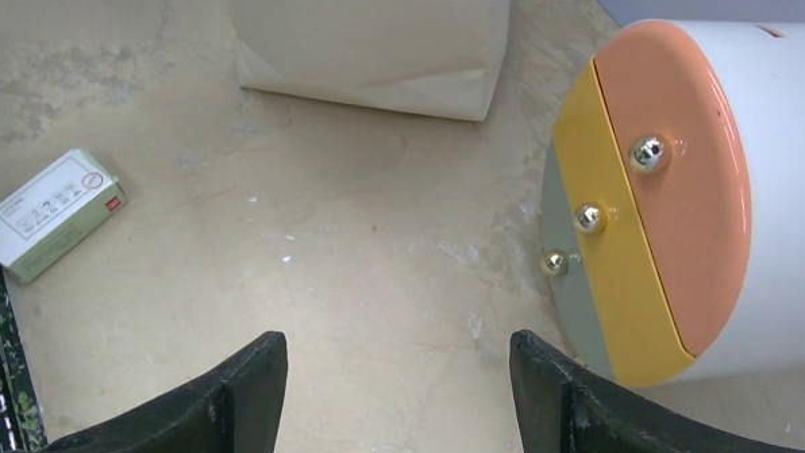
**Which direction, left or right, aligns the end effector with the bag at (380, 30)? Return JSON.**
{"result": "left"}

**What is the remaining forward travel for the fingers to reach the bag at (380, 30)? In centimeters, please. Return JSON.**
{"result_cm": 36.9}

